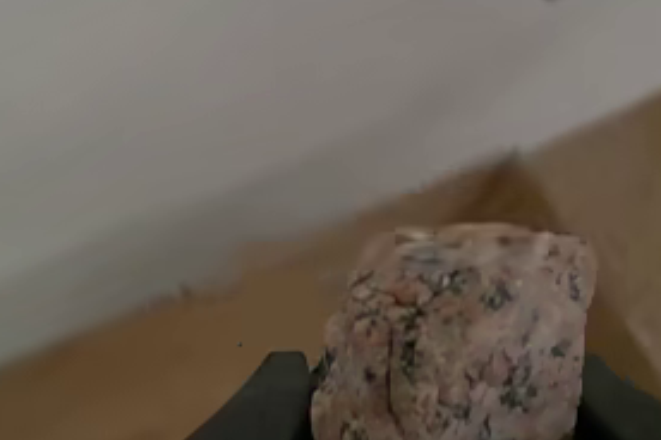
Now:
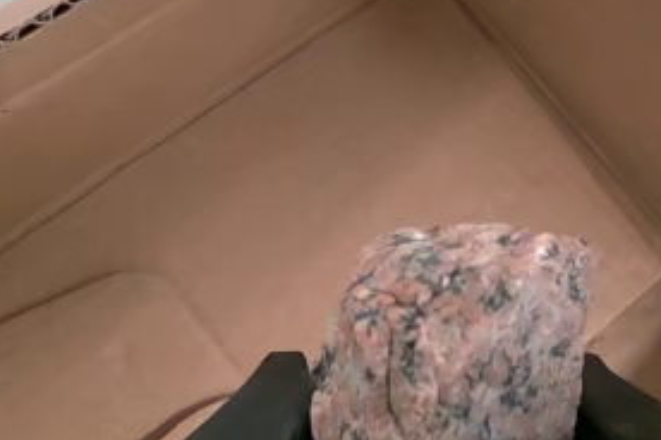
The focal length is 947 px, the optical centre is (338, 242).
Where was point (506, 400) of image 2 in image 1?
moved
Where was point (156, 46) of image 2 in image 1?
[270, 293]
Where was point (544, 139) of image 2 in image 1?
hidden
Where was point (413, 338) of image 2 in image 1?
moved
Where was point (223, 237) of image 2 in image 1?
hidden
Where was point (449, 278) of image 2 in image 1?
moved
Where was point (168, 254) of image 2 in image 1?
hidden
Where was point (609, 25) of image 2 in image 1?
hidden
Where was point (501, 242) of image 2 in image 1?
moved
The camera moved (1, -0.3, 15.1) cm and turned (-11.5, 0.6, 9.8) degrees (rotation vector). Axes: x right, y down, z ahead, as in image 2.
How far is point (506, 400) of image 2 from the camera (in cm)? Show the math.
In image 1: it moved, so can't triangulate
Depth ≈ 8.6 cm
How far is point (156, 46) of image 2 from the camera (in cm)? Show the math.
In image 1: (270, 293)
Lens distortion: small
Corrected for the turn = (270, 293) rotated by (11.5, -0.6, -9.8) degrees = (253, 115)
Parallax in x = 253 − 156 = 97 px
Pixels from centre = 253 − 338 = -85 px
Depth = (focal length × move right − pixels from centre × move ahead) / parallax = (947 × 1 − (-85) × 15.1) / 97 = (947 − (-1283.5)) / 97 = 2230.5 / 97 = 23.0 cm
